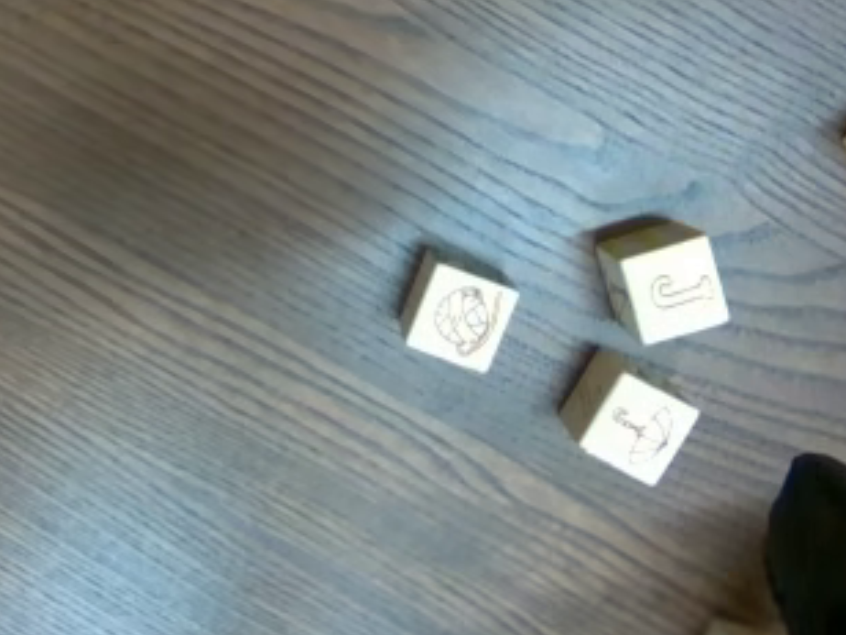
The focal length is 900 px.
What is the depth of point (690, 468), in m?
0.328
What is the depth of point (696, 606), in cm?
33.5
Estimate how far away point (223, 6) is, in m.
0.316
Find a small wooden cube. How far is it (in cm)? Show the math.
Location: (657, 259)
Edges: (649, 230), (677, 336)
Span in the image = √((677 - 649)² + (336 - 230)²) = 110 px
Actual span ≈ 3.6 cm
Distance = focal length · actual span / span in the image = 900 · 3.6 / 110 = 29.5 cm
